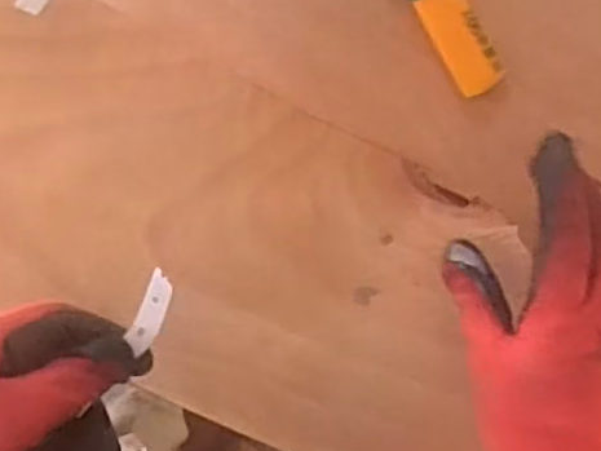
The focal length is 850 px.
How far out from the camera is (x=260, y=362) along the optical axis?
1.642ft

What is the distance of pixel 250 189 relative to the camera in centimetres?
47.7

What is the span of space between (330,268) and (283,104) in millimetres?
98

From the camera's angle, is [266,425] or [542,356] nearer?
[542,356]

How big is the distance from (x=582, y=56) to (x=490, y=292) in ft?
0.51

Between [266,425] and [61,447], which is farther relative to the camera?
[266,425]

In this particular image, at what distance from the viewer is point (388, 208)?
0.47 metres

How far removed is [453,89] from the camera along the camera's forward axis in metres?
0.47

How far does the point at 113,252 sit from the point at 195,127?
86 millimetres

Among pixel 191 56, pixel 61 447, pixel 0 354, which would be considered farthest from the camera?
pixel 191 56

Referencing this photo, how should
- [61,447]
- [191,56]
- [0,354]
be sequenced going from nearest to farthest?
[0,354]
[61,447]
[191,56]

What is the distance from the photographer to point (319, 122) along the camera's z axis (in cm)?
46.4

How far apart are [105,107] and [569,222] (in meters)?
0.25

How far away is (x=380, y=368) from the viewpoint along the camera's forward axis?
1.626ft

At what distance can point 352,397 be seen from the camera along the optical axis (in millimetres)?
500

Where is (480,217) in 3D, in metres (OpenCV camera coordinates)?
(0.099, -0.004, 0.473)

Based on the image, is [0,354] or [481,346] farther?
[481,346]

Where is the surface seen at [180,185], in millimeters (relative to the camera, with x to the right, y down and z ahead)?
(-68, -23, 477)

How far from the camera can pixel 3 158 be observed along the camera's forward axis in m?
0.47

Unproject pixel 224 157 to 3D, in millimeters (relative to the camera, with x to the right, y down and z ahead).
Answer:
(-42, -38, 473)

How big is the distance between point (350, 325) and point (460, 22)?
7.13 inches

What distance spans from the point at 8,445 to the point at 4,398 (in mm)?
20

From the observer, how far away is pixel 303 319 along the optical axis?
0.50 metres
